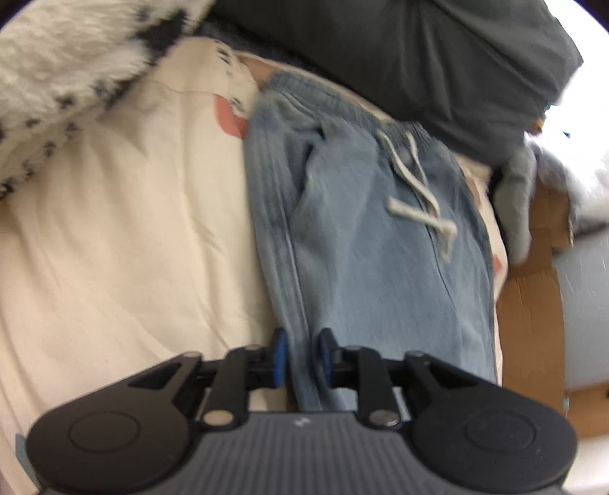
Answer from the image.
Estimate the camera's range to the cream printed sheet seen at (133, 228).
0.135m.
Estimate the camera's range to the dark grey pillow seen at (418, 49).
0.284m.
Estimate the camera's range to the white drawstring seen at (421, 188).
0.322m.
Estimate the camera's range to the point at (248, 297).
0.178m.
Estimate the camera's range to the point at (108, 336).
0.119m.
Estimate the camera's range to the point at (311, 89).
0.234m.
